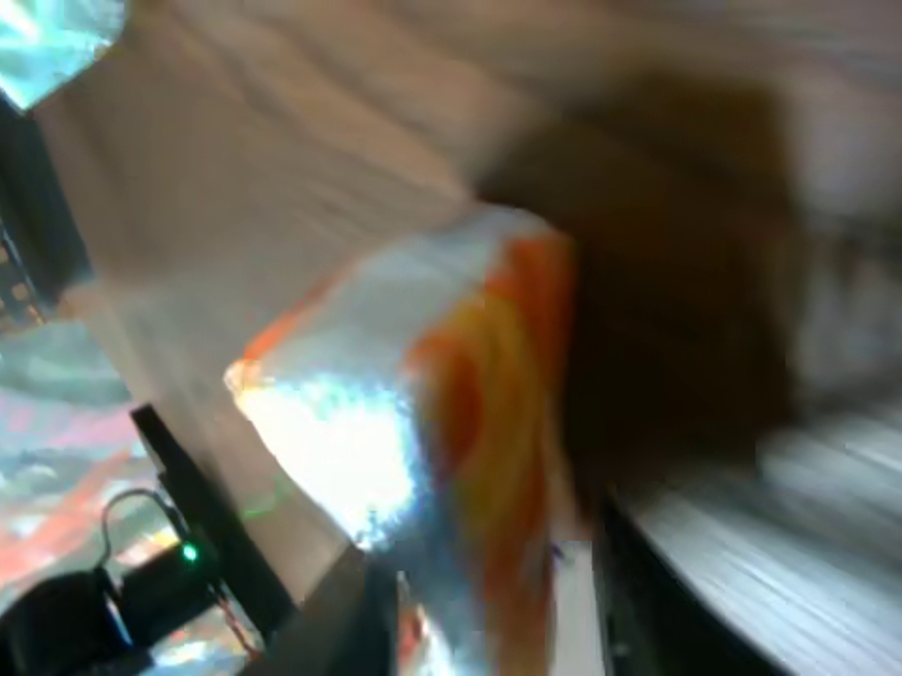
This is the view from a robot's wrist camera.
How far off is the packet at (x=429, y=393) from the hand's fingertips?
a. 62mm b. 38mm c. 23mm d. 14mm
b
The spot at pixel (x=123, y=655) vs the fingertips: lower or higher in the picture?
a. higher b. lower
b
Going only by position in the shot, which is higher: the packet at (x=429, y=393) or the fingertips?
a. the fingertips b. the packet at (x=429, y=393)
b
